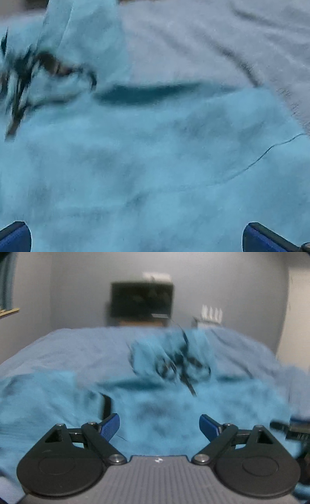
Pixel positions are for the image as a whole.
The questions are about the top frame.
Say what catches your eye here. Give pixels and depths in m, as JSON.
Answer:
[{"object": "drawstrings", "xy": [20, 78], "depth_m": 0.433}]

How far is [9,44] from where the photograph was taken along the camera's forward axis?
0.477m

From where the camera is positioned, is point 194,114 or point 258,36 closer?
point 194,114

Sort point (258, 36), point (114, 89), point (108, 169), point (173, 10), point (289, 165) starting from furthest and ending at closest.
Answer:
1. point (173, 10)
2. point (258, 36)
3. point (114, 89)
4. point (108, 169)
5. point (289, 165)

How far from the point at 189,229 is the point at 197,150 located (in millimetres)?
95

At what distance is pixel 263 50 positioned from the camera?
1.638 ft

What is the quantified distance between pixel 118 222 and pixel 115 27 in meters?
0.308

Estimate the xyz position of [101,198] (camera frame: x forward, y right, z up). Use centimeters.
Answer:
(26.3, -4.4, -5.8)

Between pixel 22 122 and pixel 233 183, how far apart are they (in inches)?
10.07

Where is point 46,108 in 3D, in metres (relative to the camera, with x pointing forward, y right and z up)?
(0.384, -0.129, 0.022)

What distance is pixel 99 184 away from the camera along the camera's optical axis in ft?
0.911

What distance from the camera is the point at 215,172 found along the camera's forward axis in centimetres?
27.4

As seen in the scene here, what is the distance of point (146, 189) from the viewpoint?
26.7 centimetres

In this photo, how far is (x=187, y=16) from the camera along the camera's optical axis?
742mm

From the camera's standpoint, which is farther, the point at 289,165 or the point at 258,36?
the point at 258,36

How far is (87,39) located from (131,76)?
0.079 metres

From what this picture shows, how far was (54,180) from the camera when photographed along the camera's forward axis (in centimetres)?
28.6

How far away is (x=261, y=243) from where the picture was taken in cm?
11.1
